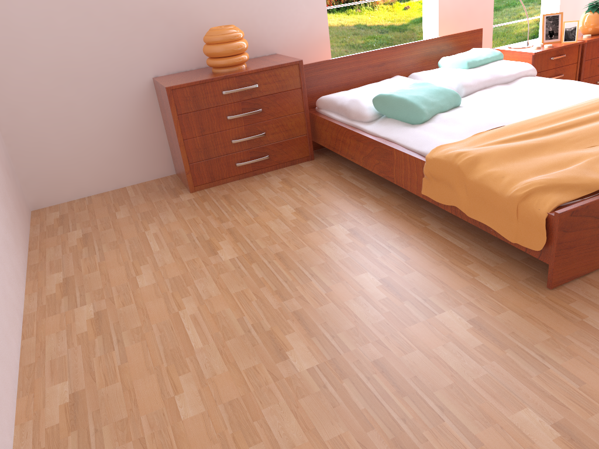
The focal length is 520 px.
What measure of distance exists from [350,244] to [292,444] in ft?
3.47

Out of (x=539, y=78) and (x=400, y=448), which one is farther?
(x=539, y=78)

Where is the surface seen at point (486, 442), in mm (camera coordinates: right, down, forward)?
(463, 540, 1286)

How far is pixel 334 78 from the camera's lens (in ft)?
10.9

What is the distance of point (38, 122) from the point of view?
295 centimetres

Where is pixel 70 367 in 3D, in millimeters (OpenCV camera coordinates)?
(-772, 482, 1748)

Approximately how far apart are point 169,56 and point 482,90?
6.19 feet

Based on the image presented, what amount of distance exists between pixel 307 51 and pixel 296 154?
748 mm

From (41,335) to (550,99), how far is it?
267cm

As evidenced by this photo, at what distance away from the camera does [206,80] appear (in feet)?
9.34

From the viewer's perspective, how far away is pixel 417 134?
2.50 m

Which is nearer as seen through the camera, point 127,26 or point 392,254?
point 392,254

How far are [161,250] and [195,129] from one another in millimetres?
823

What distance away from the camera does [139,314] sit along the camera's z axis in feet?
6.49

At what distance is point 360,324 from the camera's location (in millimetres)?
1761

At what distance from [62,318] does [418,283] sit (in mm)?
1379

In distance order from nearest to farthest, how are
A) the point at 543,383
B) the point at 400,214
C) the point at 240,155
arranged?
the point at 543,383 < the point at 400,214 < the point at 240,155

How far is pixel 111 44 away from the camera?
9.72ft

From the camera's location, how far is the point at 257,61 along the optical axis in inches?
126

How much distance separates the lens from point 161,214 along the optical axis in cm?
282

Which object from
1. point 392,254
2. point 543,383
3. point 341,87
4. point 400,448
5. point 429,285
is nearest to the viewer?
point 400,448

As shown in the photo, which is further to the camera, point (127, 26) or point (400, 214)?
point (127, 26)

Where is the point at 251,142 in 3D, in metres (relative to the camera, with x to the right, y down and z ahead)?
(-0.28, -0.49, 3.09)
